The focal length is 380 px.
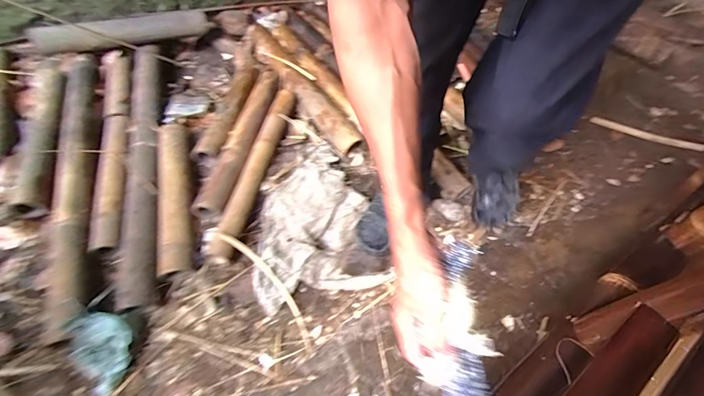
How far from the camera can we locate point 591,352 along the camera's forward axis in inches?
19.26

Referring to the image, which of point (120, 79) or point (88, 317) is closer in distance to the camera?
point (88, 317)

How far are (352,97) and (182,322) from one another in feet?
2.370

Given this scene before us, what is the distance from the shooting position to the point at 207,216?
36.62 inches

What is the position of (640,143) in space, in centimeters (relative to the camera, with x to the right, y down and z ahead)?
(95.0, -17.9, 125.3)

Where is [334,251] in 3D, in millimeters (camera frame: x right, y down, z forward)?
(-43, 135, 960)

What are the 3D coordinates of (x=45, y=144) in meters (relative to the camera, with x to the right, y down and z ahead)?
(-0.814, -0.143, 1.013)

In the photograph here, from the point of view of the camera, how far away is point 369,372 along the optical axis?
2.624 ft

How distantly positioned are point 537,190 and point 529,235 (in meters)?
0.199

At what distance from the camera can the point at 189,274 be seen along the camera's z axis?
89.0 centimetres

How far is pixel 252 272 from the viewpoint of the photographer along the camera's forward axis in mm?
893

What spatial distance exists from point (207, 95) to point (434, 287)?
1.036 metres

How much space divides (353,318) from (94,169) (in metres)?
0.772

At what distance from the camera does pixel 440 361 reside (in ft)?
1.238

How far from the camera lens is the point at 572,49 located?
0.440 metres

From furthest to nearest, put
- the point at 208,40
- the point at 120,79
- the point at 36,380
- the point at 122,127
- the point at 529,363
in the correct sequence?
the point at 208,40 > the point at 120,79 > the point at 122,127 > the point at 36,380 > the point at 529,363

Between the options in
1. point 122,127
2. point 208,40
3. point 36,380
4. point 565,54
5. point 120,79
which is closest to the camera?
point 565,54

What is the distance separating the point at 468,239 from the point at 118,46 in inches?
48.13

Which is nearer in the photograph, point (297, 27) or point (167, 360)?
point (167, 360)

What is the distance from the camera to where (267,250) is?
889 mm

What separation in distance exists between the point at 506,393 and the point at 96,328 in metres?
0.756

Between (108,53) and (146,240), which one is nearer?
(146,240)

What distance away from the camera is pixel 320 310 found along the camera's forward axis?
902 mm
